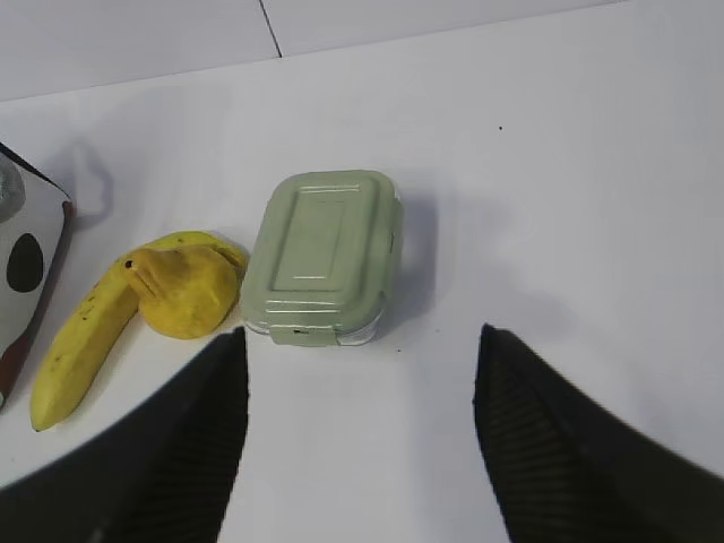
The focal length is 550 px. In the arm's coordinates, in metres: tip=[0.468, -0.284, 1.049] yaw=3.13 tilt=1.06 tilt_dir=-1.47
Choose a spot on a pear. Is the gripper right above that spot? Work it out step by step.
Pear: at (186, 291)
Where the gripper would land: (441, 540)
Error right in the picture ≈ -0.165 m
Error up in the picture ≈ 0.163 m
Picture right, in the arm's axes = (cos(yaw), sin(yaw)) = (cos(3.13), sin(3.13)) = (-1.000, 0.012)
Picture up, in the arm's axes = (-sin(yaw), cos(yaw)) = (-0.012, -1.000)
Move = error right × picture right + error up × picture up = -0.165 × (-1.000, 0.012) + 0.163 × (-0.012, -1.000) = (0.163, -0.165) m
New position = tip + move = (0.468, -0.284) + (0.163, -0.165) = (0.631, -0.449) m
Length of the move = √(0.163² + (-0.165)²) = 0.232 m
Lined up (within 0.02 m)? 0.232 ≥ 0.02, so no
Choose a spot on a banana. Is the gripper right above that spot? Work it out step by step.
Banana: at (85, 338)
Where the gripper would land: (441, 540)
Error right in the picture ≈ -0.253 m
Error up in the picture ≈ 0.147 m
Picture right, in the arm's axes = (cos(yaw), sin(yaw)) = (cos(3.13), sin(3.13)) = (-1.000, 0.012)
Picture up, in the arm's axes = (-sin(yaw), cos(yaw)) = (-0.012, -1.000)
Move = error right × picture right + error up × picture up = -0.253 × (-1.000, 0.012) + 0.147 × (-0.012, -1.000) = (0.251, -0.150) m
New position = tip + move = (0.468, -0.284) + (0.251, -0.150) = (0.719, -0.434) m
Length of the move = √(0.251² + (-0.150)²) = 0.292 m
Lined up (within 0.02 m)? 0.292 ≥ 0.02, so no
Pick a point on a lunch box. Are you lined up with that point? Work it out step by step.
Lunch box: at (321, 255)
Where the gripper would land: (441, 540)
Error right in the picture ≈ -0.062 m
Error up in the picture ≈ 0.174 m
Picture right, in the arm's axes = (cos(yaw), sin(yaw)) = (cos(3.13), sin(3.13)) = (-1.000, 0.012)
Picture up, in the arm's axes = (-sin(yaw), cos(yaw)) = (-0.012, -1.000)
Move = error right × picture right + error up × picture up = -0.062 × (-1.000, 0.012) + 0.174 × (-0.012, -1.000) = (0.060, -0.175) m
New position = tip + move = (0.468, -0.284) + (0.060, -0.175) = (0.528, -0.459) m
Length of the move = √(0.060² + (-0.175)²) = 0.185 m
Lined up (within 0.02 m)? 0.185 ≥ 0.02, so no
